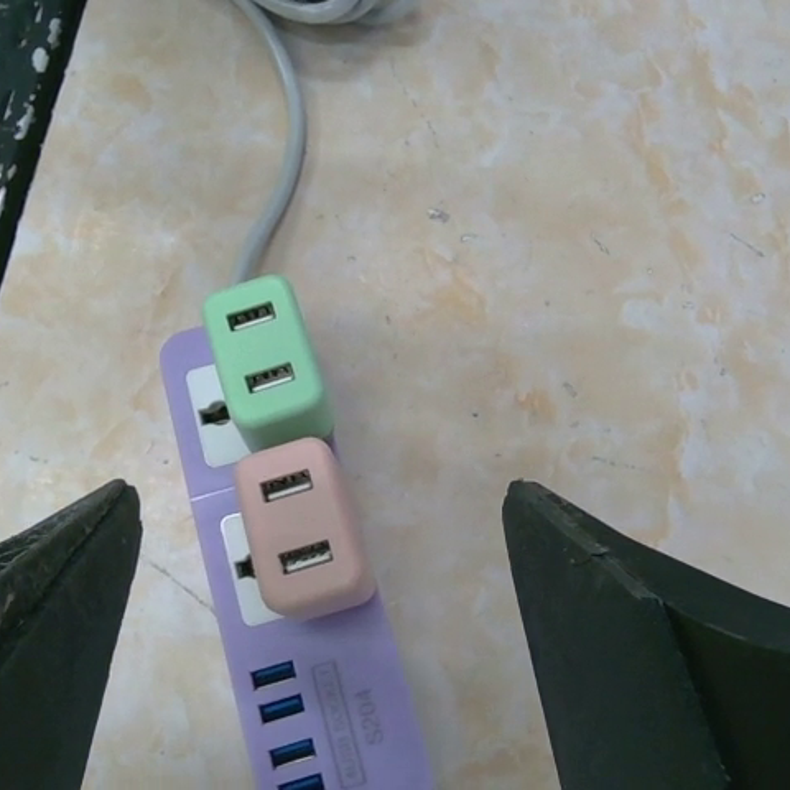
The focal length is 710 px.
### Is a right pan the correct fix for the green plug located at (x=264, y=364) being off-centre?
no

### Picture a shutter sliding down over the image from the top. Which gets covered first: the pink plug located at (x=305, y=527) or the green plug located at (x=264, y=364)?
the green plug

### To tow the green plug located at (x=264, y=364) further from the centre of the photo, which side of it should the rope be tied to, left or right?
left

